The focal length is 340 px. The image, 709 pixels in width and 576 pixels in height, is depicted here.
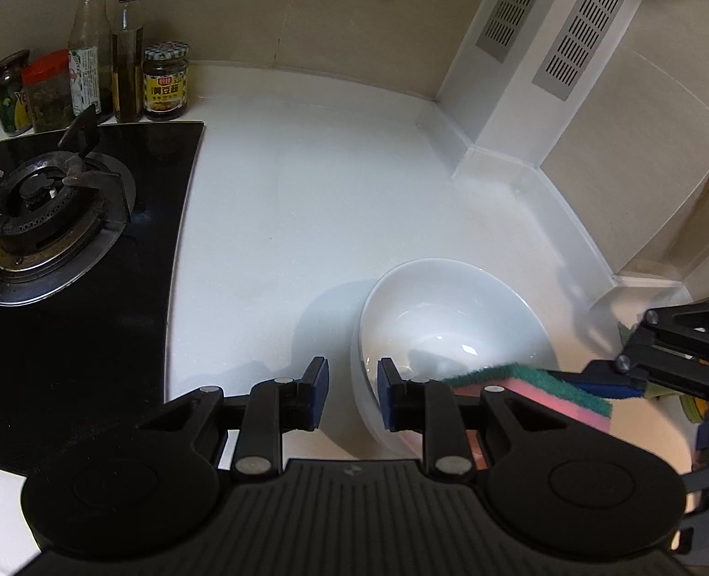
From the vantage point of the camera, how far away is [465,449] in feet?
0.214

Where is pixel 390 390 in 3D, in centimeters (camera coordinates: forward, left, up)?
(10.4, -1.1, -3.2)

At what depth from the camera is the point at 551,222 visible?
1.423 ft

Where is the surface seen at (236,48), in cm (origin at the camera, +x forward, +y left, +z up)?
(35.1, 15.4, 31.1)

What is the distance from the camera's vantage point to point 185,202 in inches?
10.94

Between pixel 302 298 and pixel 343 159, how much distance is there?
7.97 inches

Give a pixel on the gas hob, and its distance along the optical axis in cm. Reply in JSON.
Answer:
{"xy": [81, 208], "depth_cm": 20.8}

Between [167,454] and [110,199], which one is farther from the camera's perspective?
[110,199]

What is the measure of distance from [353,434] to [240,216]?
20.1cm

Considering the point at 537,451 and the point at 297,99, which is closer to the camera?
the point at 537,451

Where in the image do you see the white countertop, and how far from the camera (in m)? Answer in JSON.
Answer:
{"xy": [287, 208], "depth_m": 0.310}

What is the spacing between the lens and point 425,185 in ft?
1.329

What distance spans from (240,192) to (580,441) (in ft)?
1.038

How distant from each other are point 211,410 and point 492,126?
453 millimetres

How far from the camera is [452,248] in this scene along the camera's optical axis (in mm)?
351

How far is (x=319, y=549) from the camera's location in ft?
0.139

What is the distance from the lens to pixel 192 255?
250mm

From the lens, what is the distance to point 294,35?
35.6 cm

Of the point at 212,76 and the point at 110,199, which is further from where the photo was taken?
the point at 212,76
